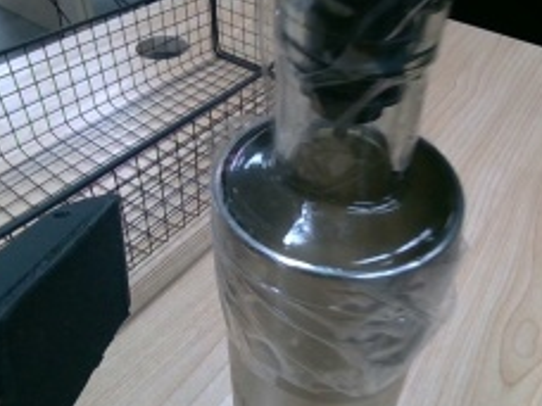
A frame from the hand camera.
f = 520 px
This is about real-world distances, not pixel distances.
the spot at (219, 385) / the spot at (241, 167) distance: 6 in.
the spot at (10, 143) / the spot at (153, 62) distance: 6 in.
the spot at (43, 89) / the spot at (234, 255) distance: 15 in.
